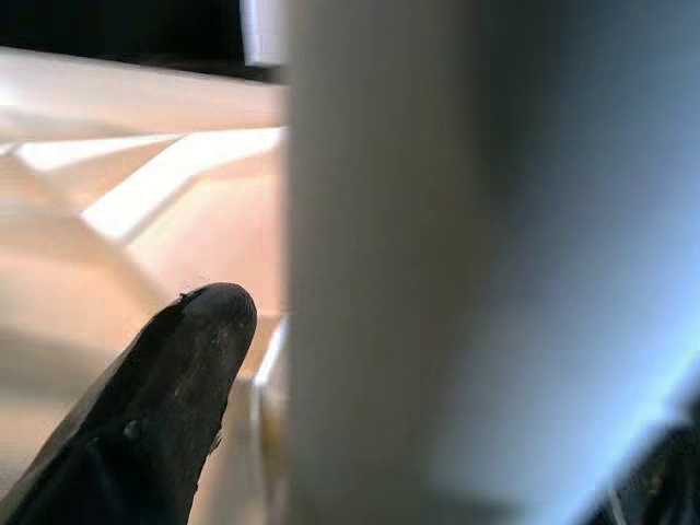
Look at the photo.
Q: What's the distance to the point at (185, 450) from the camera position, in meters? Just the number.
A: 0.068
Q: Say how far the point at (580, 39) is from the point at (143, 345). Report lengths in meters. Just the number.
A: 0.090
Q: Is the point at (494, 148) less than 0.07m away from where the picture was taken?
A: no
Q: What is the distance between the camera and the point at (486, 106), in meters? Just the number.
A: 0.101
Q: The point at (176, 356) vs the point at (243, 304): is the first one nearer the camera?
A: yes
